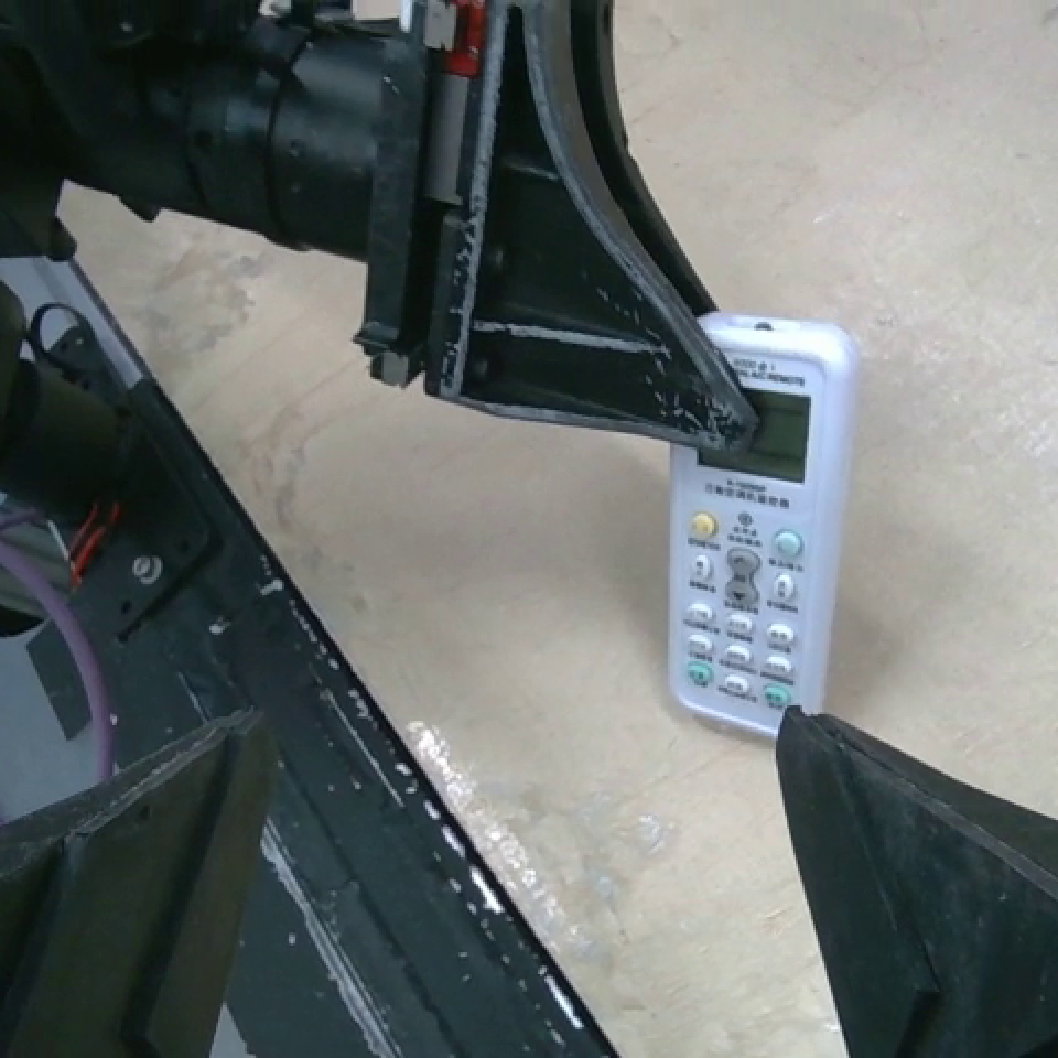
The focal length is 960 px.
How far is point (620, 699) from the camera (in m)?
0.339
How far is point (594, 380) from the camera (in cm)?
25.3
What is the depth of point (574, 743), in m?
0.341
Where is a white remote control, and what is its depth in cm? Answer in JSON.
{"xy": [757, 501], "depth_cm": 26.4}
